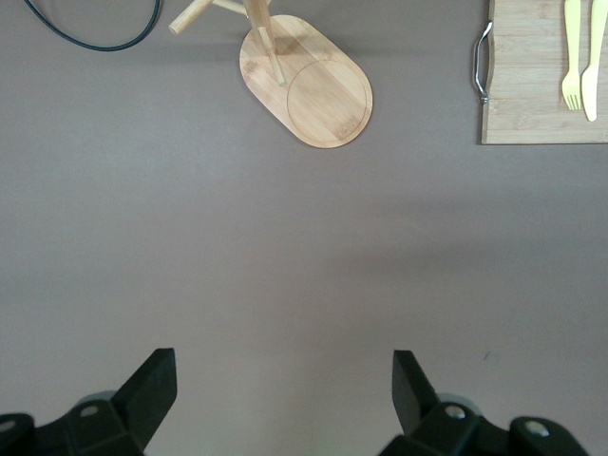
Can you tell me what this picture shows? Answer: Two black gripper fingers point over a grey surface with a wooden stand with pegs, part of a dark cable loop, and a wooden tray holding a pale yellow fork and knife.
Find the depth of the spot at column 146, row 364. (Unit: millimeters) Answer: 135
What distance is the rack near column 317, row 85 from the camera at, in millimeters? Answer: 550
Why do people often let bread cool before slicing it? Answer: Cooling lets the inside set, so the bread slices cleanly instead of turning gummy.
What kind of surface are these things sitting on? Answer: They are on a plain, smooth grey surface.
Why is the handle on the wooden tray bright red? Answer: It isn't red; it's silver-coloured metal.
